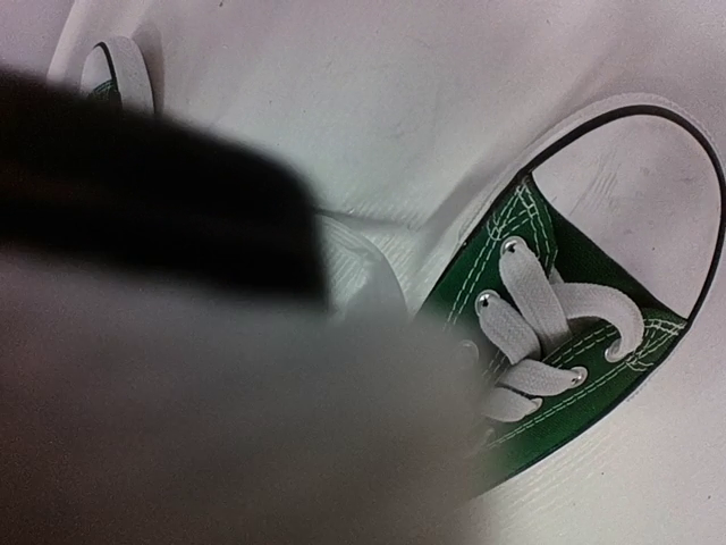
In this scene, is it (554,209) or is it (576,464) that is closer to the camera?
(554,209)

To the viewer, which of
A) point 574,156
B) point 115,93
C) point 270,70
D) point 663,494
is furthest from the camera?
point 115,93

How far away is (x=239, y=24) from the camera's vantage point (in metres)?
0.202

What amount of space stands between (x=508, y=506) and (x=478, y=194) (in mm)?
154

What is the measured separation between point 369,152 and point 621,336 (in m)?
0.130

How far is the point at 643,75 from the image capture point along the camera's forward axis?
11.2 cm

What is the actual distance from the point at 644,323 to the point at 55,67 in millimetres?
624

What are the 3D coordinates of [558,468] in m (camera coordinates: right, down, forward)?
(0.095, 0.091, 0.150)

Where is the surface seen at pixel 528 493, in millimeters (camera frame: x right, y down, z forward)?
(85, 108, 158)

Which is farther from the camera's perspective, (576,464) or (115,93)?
(115,93)

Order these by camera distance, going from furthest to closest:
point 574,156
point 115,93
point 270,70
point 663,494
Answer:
point 115,93 > point 270,70 > point 663,494 > point 574,156

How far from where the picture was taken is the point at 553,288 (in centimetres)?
10.4

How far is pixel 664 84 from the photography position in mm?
108

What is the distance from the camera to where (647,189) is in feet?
0.289

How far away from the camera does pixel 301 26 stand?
0.182m

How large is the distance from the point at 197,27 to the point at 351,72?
138mm

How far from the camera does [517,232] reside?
0.361ft

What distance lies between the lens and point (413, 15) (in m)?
0.153

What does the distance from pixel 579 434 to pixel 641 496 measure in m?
0.071

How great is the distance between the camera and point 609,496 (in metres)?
0.138

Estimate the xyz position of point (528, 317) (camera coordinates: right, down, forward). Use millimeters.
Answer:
(49, 13, 104)

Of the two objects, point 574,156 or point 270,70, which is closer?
point 574,156

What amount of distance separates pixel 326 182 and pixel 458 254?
0.085 metres
